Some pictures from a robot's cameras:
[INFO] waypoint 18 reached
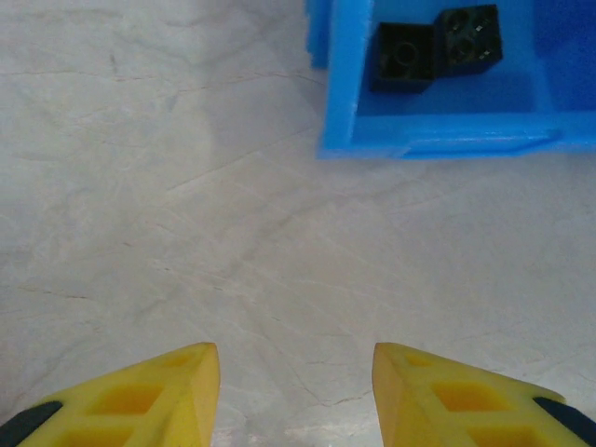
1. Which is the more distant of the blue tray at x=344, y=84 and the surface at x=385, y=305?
the surface at x=385, y=305
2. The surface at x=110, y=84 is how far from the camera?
9 in
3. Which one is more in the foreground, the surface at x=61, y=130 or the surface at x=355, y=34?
the surface at x=355, y=34
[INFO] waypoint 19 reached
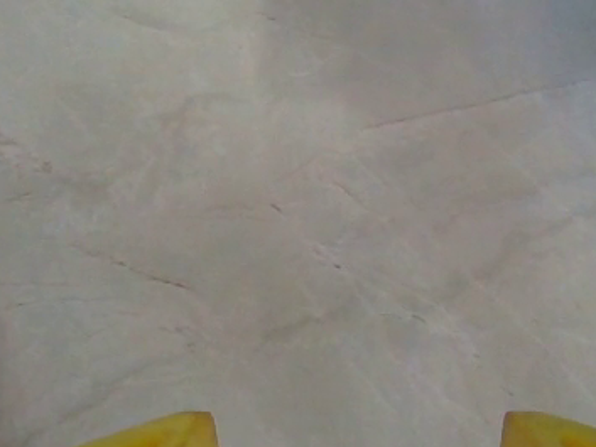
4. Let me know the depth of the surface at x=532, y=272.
9 in
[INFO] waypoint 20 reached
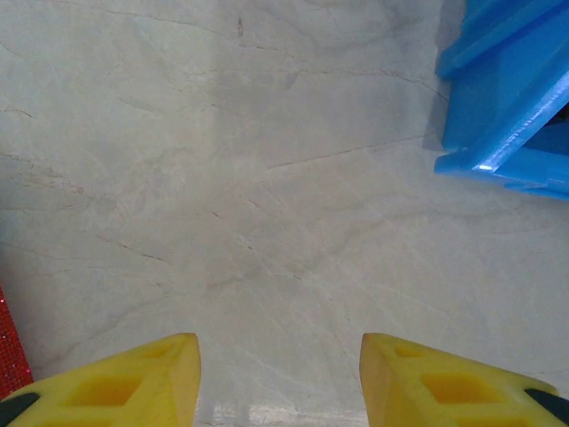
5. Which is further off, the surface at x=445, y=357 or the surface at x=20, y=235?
the surface at x=20, y=235
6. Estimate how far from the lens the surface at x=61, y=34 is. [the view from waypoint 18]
8 in
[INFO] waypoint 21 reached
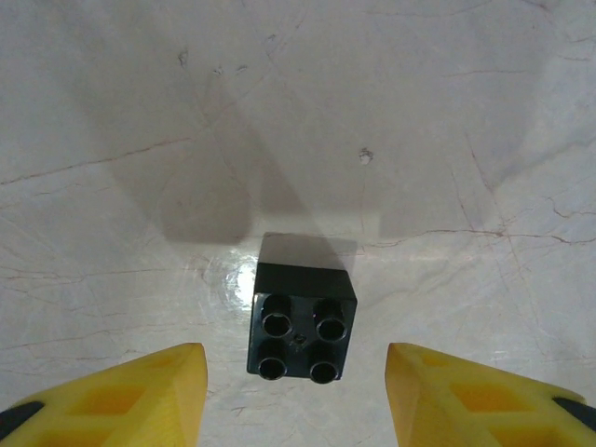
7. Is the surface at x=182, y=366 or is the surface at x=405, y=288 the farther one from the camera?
the surface at x=405, y=288
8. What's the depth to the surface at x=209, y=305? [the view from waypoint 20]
8 in
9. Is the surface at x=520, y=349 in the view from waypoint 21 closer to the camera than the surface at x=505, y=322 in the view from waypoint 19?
yes
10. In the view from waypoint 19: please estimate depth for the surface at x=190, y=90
9 in
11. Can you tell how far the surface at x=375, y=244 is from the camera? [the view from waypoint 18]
9 in
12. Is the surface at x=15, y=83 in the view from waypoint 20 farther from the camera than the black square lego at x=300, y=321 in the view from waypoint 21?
yes
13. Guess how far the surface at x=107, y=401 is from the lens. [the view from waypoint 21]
3 in
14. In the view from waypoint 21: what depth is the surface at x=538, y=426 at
2 in
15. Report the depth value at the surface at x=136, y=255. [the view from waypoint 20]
8 in
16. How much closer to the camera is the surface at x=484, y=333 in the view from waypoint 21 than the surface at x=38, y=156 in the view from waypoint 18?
3 in
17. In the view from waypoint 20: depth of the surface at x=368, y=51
9 in
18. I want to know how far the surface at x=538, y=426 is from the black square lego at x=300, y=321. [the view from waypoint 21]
3 in
